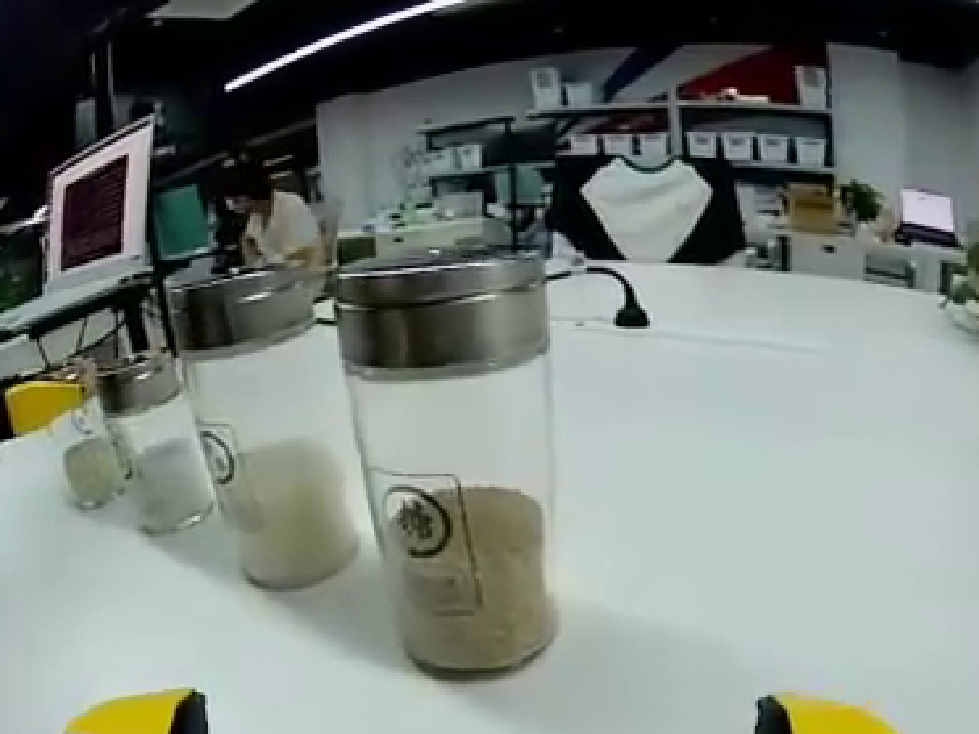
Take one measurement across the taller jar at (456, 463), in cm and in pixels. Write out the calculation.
Physical size ≈ 4.8 cm
Opposite edges: (364, 471), (550, 456)
Apparent size = sqrt((550 - 364)^2 + (471 - 456)^2) = 187 px
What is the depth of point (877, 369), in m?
0.40
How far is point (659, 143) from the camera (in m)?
4.23
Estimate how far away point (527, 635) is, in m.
0.16
